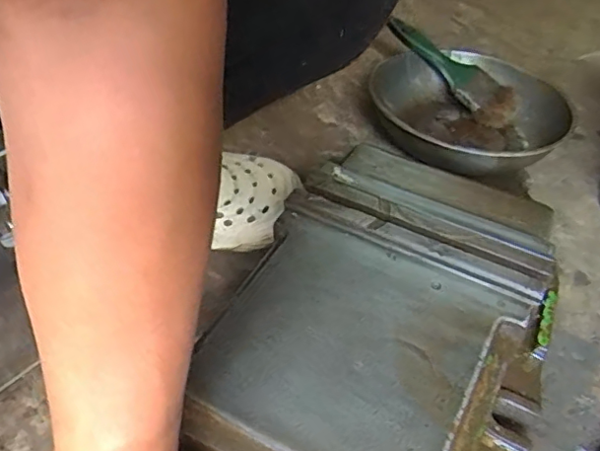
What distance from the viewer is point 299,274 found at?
1.312 ft

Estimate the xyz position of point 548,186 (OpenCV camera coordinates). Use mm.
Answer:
(308, -49, 693)

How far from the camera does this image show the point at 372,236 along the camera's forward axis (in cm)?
41.7

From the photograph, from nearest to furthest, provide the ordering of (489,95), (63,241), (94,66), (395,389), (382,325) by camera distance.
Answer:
(94,66), (63,241), (395,389), (382,325), (489,95)

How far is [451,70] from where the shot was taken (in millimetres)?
773

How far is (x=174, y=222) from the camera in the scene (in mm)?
195

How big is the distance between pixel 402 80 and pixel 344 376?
0.56 m

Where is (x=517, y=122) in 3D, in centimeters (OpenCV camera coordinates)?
(28.7, -13.4, 74.3)

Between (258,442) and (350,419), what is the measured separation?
0.05 metres

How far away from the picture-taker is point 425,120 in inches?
31.45

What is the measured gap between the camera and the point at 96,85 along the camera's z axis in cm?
17.2

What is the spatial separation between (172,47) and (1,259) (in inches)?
11.62

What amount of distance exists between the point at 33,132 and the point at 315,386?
0.707 ft

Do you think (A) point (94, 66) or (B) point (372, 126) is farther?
(B) point (372, 126)

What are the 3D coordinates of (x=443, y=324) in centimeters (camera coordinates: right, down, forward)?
(9.5, 6.5, 36.3)

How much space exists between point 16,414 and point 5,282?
0.13 m

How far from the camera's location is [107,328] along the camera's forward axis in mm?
205

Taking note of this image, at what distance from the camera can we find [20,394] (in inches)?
18.72

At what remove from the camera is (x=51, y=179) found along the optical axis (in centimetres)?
18.6

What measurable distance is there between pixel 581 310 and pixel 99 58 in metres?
0.53

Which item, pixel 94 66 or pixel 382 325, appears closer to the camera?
pixel 94 66

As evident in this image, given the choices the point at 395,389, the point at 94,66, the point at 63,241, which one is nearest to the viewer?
the point at 94,66

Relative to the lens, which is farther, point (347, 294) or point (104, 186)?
point (347, 294)
